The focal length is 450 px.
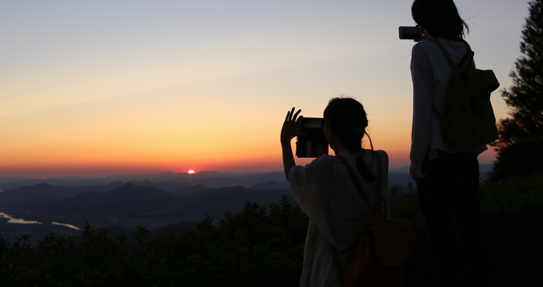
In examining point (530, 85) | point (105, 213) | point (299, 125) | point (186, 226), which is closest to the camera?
point (299, 125)

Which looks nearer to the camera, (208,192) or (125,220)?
(125,220)

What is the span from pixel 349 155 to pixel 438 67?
71cm

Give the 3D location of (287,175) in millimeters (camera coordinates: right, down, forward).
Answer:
(80, 160, 2275)

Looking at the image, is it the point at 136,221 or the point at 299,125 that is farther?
the point at 136,221

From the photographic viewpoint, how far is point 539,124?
1063 inches

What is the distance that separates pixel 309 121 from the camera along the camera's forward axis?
223 cm

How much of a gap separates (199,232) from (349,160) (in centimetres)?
153

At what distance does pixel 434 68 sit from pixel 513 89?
29723 millimetres

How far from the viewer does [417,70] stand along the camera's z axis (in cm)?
239

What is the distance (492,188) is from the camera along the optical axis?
700 cm

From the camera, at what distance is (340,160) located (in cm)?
214

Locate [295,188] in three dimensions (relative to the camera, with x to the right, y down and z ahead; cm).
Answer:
(12, 22, 224)

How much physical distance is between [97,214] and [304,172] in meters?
5.66

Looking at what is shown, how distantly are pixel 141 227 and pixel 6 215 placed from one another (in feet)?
6.07

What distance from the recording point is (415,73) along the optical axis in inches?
94.3

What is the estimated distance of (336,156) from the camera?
216 centimetres

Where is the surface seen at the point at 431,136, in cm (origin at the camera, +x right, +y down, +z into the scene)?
(84, -4, 231)

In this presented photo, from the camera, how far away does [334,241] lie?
7.00 feet

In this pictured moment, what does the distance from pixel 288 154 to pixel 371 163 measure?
0.42 meters

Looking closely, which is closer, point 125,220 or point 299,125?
point 299,125

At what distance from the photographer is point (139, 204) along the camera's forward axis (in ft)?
26.0

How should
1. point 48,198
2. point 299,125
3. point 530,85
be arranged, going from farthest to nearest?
point 530,85, point 48,198, point 299,125
